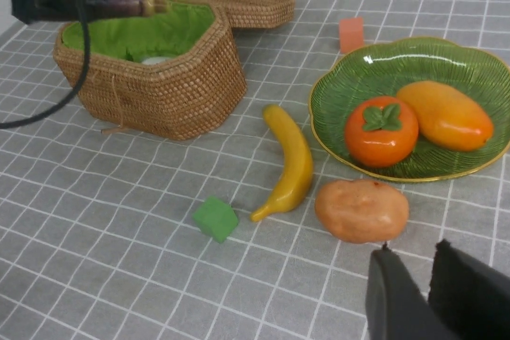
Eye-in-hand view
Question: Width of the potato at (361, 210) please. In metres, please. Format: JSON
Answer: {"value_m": 0.065}

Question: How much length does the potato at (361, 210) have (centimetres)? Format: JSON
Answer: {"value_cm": 9.3}

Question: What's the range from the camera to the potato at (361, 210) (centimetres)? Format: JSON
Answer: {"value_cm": 42.6}

